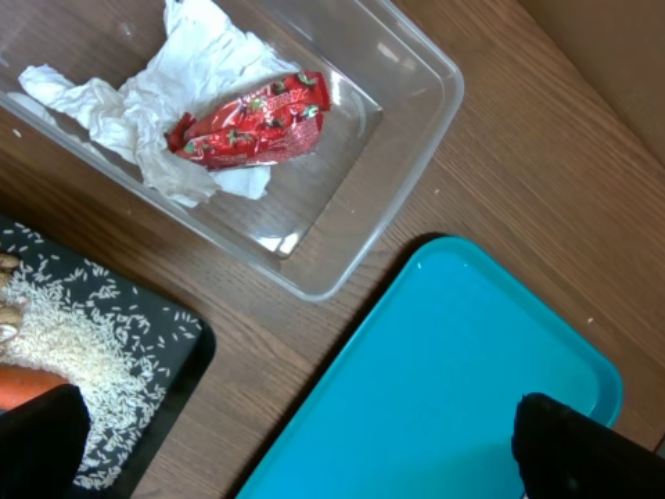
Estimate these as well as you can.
<question>whats closer to the camera the surface at (x=384, y=264) or the surface at (x=22, y=426)</question>
<answer>the surface at (x=22, y=426)</answer>
<question>Give the depth of the surface at (x=453, y=214) relative to the camera.</question>
<answer>42.6 centimeters</answer>
<question>Between the surface at (x=531, y=316) and the surface at (x=287, y=146), what's the distance?</question>
<answer>30.5 centimeters</answer>
<question>In the actual world, the surface at (x=504, y=162) is how far from the surface at (x=384, y=264)?</question>
<answer>15.2 centimeters</answer>
<question>Looking at this photo, is the surface at (x=531, y=316) farther from the camera than the surface at (x=287, y=146)? Write 1 for yes and 0 for no.</question>
<answer>1</answer>
